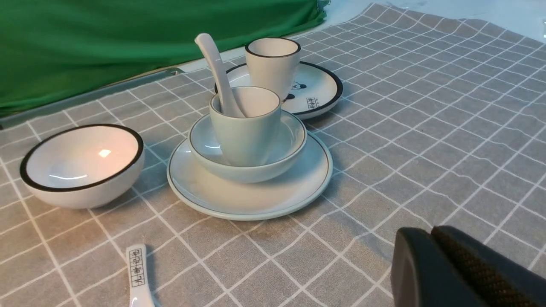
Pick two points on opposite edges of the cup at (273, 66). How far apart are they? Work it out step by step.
True span: about 7.1 cm
Endpoints: (245, 59), (295, 72)
Span in the image = sqrt((295 - 245)^2 + (72 - 59)^2) = 52 px
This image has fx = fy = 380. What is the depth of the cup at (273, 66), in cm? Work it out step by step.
Distance from the camera = focal length * true span / span in the image = 380 * 7.1 / 52 = 51.9 cm
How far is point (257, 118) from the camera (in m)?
0.36
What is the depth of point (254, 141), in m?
0.38
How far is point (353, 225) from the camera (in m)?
0.37
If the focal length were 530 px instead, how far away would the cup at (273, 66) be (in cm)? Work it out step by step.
Distance from the camera = focal length * true span / span in the image = 530 * 7.1 / 52 = 72.4 cm
